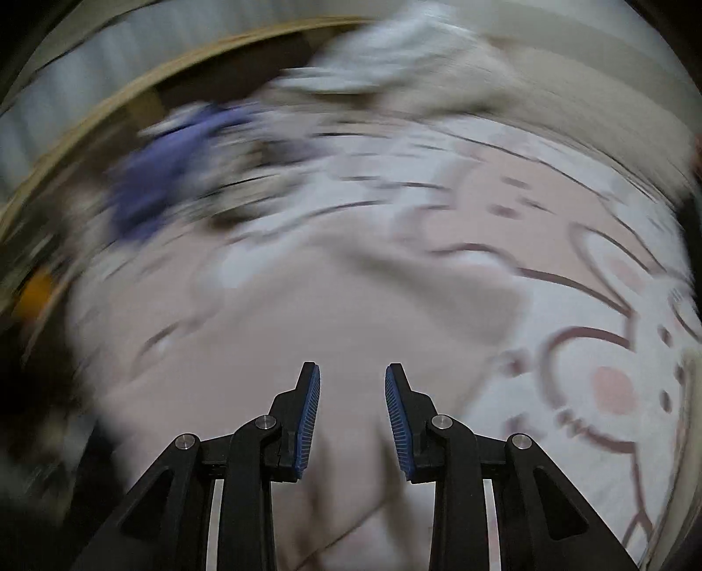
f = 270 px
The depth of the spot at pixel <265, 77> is 62.8 centimeters.
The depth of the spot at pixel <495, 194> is 33.1 centimeters.
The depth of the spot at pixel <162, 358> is 24.3 centimeters.
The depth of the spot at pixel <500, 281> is 24.8 centimeters.
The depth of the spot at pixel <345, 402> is 20.5 centimeters.
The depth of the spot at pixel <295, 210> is 37.8 centimeters.
